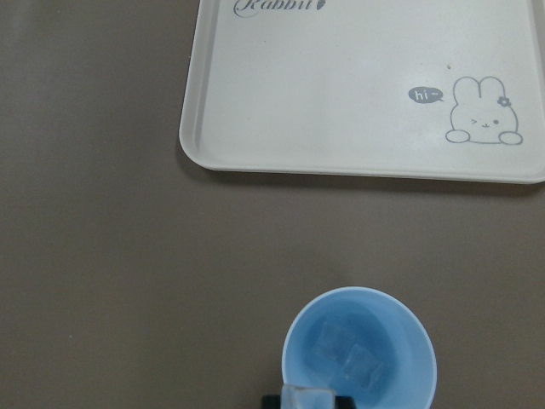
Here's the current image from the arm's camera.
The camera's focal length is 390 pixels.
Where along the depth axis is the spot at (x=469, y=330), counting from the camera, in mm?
approx. 275 mm
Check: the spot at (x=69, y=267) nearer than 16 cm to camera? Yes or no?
no
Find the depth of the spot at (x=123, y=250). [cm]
approx. 30.9 cm
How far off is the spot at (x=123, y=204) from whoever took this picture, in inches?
approx. 12.6 in
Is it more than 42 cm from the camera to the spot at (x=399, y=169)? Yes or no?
no
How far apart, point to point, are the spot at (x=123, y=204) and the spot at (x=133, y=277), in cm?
approx. 6.0 cm
